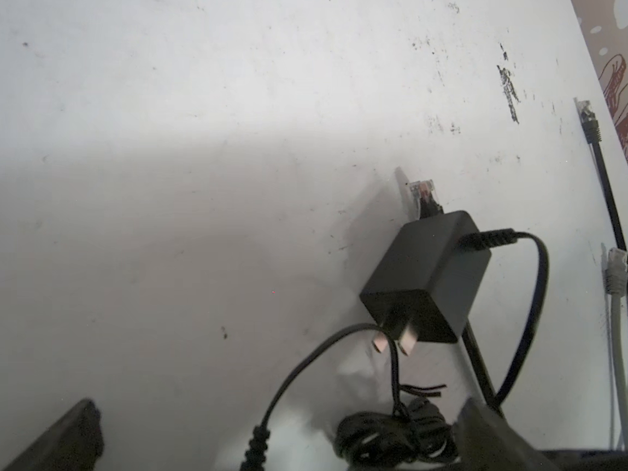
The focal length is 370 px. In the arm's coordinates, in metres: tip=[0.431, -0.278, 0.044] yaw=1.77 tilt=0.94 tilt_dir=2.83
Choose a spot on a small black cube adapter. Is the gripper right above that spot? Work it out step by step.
Small black cube adapter: pixel (423, 284)
Where the gripper would land: (221, 402)
Error right in the image ≈ 0.062 m
Error up in the image ≈ 0.035 m
Image right, in the arm's axes = (cos(yaw), sin(yaw)) = (cos(1.77), sin(1.77)) = (-0.198, 0.980)
Image up, in the arm's axes = (-sin(yaw), cos(yaw)) = (-0.980, -0.198)
Move = error right × image right + error up × image up = 0.062 × (-0.198, 0.980) + 0.035 × (-0.980, -0.198) = (-0.047, 0.054) m
Goal = tip + move = (0.431, -0.278) + (-0.047, 0.054) = (0.384, -0.224) m
Distance to move = √((-0.047)² + 0.054²) = 0.072 m
Lined up (within 0.02 m)? 0.072 ≥ 0.02, so no
